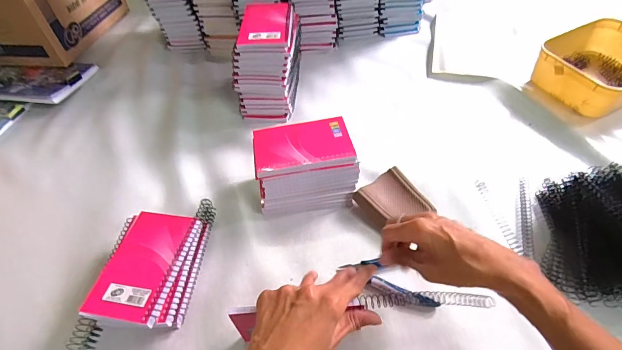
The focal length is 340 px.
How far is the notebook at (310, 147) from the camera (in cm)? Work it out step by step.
Edge pixels: (253, 155), (350, 138)
Physical span ~ 13.5 cm
Span in the image = sqrt((350 - 253)**2 + (155 - 138)**2) = 98 px
Depth = focal length * physical span / span in the image = 340 * 13.5 / 98 = 46.8 cm
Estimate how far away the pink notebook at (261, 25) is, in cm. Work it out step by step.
Edge pixels: (239, 29), (293, 29)
Physical span ~ 9.0 cm
Span in the image = 293 - 239 = 54 px
Depth = focal length * physical span / span in the image = 340 * 9.0 / 54 = 56.7 cm
